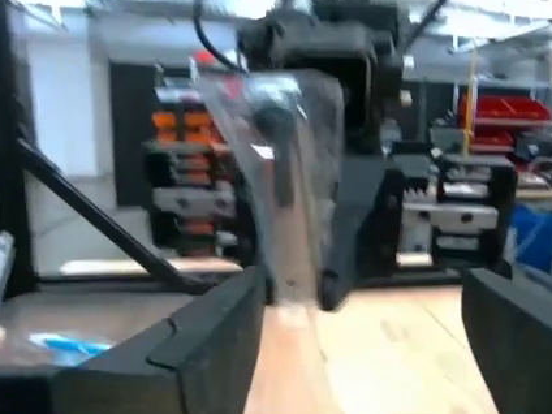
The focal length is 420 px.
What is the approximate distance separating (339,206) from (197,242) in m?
0.093

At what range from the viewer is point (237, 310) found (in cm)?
8.2

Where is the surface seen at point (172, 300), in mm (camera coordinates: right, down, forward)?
(-156, 142, 659)

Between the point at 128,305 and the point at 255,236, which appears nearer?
the point at 255,236

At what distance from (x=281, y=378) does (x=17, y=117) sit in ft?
1.650

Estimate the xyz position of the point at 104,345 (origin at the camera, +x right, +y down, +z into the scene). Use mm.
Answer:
(-193, 158, 496)

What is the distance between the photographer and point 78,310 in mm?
619

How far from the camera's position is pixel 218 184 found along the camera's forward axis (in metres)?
0.226

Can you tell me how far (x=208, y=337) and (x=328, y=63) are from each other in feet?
0.549

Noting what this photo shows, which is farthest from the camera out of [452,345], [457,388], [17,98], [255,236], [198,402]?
[17,98]

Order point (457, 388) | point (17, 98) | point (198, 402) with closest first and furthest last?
point (198, 402) → point (457, 388) → point (17, 98)

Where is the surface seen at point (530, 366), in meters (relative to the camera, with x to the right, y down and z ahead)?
(0.046, 0.029, 0.071)

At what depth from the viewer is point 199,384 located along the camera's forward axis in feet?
0.213

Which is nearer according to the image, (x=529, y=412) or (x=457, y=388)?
(x=529, y=412)

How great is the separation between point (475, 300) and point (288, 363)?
43.2 cm

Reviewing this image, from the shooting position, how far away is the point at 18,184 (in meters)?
0.627

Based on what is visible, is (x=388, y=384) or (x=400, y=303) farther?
(x=400, y=303)

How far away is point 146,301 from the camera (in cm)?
65.4

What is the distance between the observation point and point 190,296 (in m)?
0.681

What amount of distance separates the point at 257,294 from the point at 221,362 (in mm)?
23

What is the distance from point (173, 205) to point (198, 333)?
0.552 feet

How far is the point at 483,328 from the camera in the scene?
0.087m

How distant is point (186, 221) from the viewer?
23.4 centimetres
